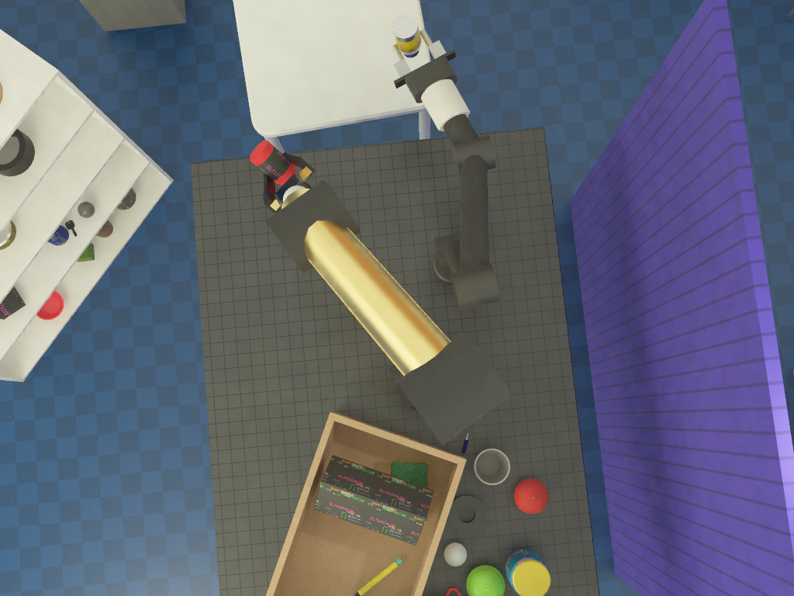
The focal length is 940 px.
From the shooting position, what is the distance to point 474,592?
170.4cm

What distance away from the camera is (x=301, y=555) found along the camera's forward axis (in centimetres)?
177.6

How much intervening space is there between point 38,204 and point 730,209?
1.60 m

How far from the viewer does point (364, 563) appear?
5.811ft

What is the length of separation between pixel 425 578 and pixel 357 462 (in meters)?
0.26

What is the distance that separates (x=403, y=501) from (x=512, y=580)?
23.4 centimetres

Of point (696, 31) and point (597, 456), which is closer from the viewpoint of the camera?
point (696, 31)

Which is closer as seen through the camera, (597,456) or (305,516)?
(305,516)

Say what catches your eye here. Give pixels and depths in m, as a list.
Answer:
- cup (491, 466): 1.786 m
- jar (528, 573): 1.640 m

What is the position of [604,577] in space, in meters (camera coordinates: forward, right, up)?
(2.488, 0.551, -0.743)

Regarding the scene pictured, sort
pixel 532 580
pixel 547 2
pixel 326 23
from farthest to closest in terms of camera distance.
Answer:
pixel 547 2
pixel 326 23
pixel 532 580

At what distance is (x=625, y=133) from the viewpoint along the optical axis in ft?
6.28

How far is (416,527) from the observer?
5.444 ft

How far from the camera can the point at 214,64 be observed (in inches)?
106.40

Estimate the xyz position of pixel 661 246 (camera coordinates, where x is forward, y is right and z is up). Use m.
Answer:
(1.728, 0.487, 0.095)

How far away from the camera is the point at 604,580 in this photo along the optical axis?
2487mm

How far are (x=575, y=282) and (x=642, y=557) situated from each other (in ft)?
2.56

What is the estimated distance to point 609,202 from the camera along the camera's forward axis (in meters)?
2.13
